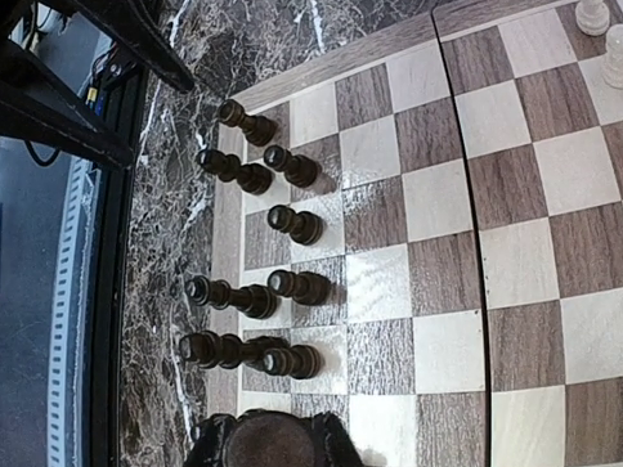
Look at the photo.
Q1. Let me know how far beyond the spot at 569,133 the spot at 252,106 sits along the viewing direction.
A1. roughly 4.0 inches

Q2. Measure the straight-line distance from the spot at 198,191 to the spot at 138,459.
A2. roughly 7.9 inches

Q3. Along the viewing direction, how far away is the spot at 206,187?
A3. roughly 11.6 inches

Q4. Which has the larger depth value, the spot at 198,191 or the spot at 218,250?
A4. the spot at 198,191

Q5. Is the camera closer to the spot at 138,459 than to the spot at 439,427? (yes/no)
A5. no

